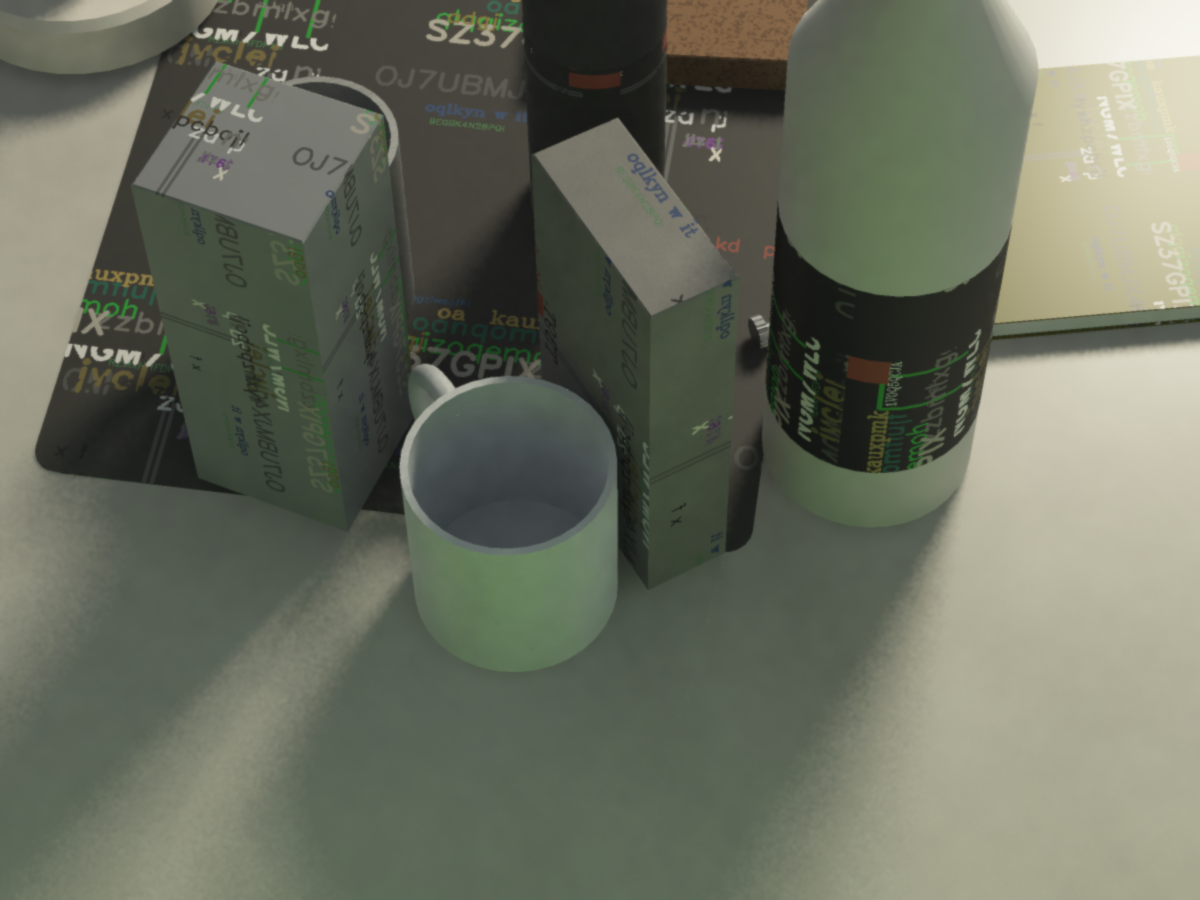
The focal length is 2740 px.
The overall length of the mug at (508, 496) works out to 11.8 cm.
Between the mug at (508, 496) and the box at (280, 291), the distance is 16.8 cm.
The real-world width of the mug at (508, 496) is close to 8.0 cm.
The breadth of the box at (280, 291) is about 9.7 cm.
